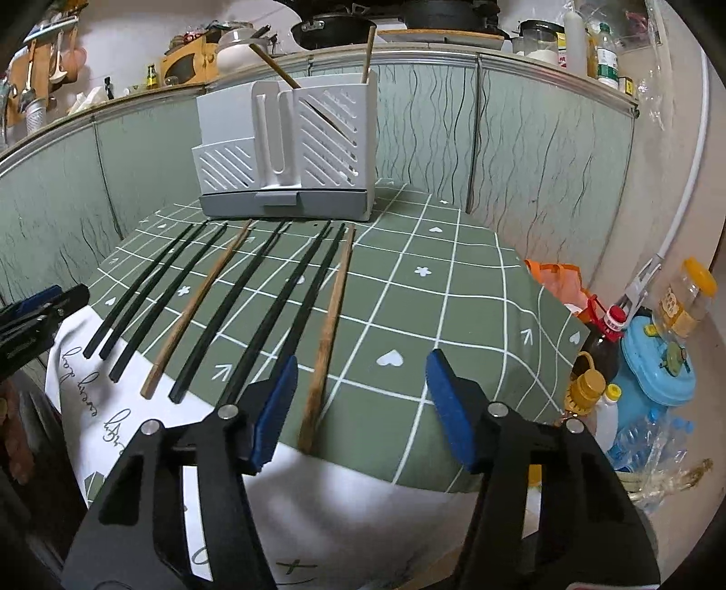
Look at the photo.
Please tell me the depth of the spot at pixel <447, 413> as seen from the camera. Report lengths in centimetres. 8.8 cm
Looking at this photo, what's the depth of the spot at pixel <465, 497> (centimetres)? 10.1 cm
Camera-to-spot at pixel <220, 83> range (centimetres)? 66.6 cm
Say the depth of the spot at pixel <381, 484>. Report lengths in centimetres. 10.7 cm
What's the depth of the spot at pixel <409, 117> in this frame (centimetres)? 59.1 cm
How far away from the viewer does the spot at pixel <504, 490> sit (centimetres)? 4.6 cm
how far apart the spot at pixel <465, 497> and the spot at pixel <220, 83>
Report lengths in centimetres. 111.5 cm
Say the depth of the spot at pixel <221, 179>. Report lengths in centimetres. 31.4 cm
